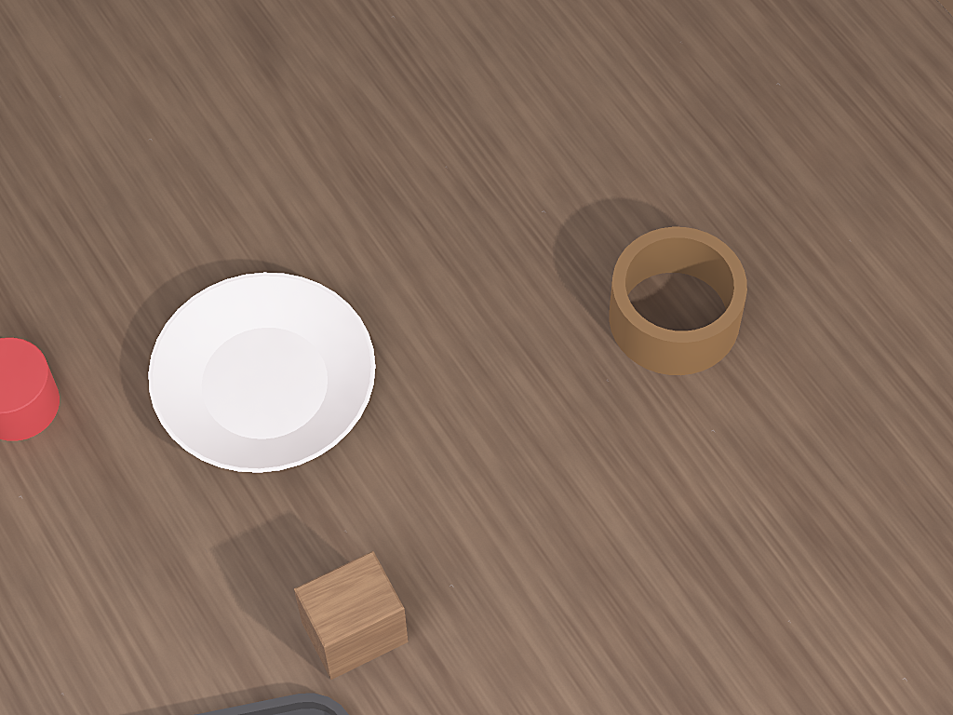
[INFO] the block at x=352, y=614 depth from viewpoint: 1.28 metres
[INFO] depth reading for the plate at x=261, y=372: 1.43 metres
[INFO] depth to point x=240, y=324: 1.45 metres
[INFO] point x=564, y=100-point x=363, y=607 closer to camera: point x=363, y=607
